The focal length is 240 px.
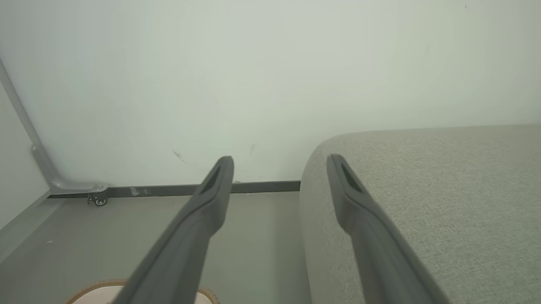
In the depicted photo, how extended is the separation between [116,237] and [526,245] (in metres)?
0.931

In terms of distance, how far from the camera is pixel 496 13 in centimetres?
62.2

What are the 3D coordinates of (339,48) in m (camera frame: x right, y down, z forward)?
(0.192, -0.289, 0.682)

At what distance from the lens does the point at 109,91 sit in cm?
74.5

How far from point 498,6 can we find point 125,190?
131.9 cm

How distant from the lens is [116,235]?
738 millimetres

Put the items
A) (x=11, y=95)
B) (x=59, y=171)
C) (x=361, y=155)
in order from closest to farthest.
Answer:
(x=361, y=155) → (x=11, y=95) → (x=59, y=171)

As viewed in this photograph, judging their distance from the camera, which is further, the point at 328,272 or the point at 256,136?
the point at 256,136

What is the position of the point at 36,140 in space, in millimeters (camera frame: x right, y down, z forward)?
(-825, -42, 801)

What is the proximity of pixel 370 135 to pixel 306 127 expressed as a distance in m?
0.321

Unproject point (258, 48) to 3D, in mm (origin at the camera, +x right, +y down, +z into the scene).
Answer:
(-33, -291, 687)

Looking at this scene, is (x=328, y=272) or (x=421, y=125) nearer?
(x=328, y=272)

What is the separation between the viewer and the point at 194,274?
7.1 centimetres

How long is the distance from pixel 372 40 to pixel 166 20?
562 mm

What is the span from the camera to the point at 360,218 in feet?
0.251

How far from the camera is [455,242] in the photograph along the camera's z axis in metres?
0.234

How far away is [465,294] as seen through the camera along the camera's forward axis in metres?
0.191

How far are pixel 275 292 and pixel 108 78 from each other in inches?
30.97

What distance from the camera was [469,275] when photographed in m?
0.203

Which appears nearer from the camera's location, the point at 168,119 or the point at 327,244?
the point at 327,244

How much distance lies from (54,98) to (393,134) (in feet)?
3.273

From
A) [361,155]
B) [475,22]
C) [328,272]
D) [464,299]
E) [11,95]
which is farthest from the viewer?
[11,95]

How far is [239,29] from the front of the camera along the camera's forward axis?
666 mm
